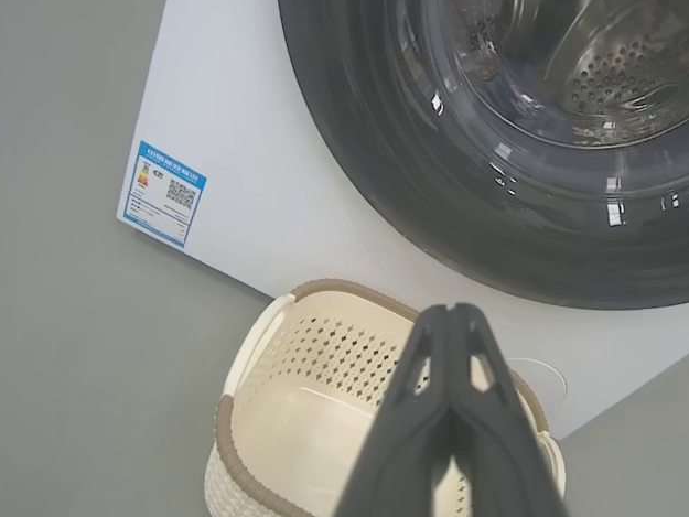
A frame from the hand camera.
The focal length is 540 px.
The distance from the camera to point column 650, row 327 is 19.2 in.
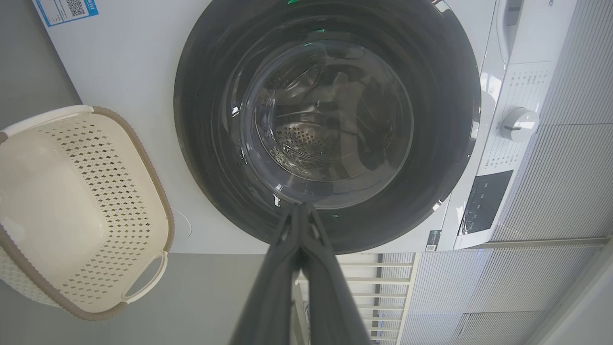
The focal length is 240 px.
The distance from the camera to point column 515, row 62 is 12.5 in.
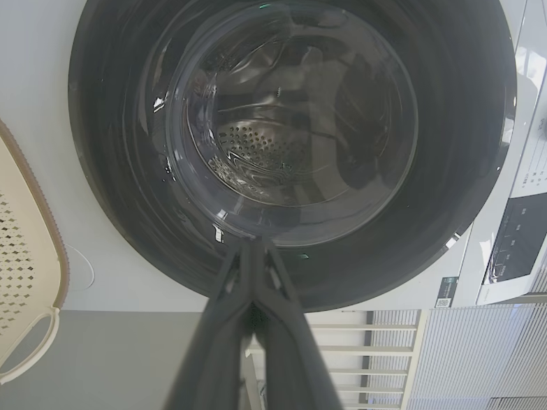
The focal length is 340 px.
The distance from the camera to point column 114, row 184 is 15.0 in.
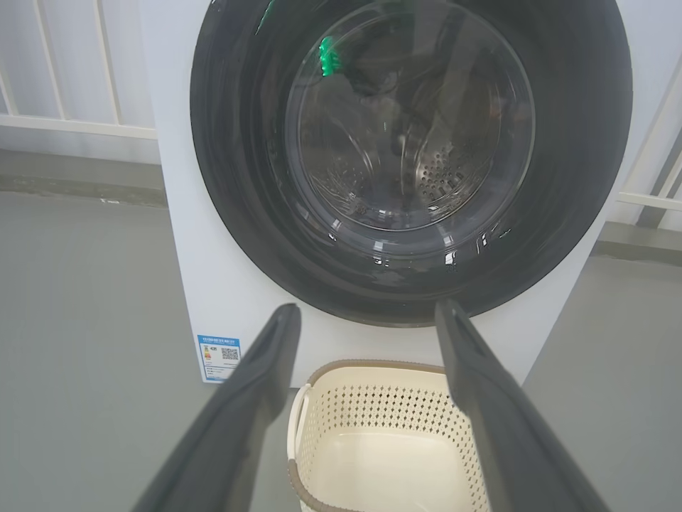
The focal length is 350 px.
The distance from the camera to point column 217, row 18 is 12.6 in.
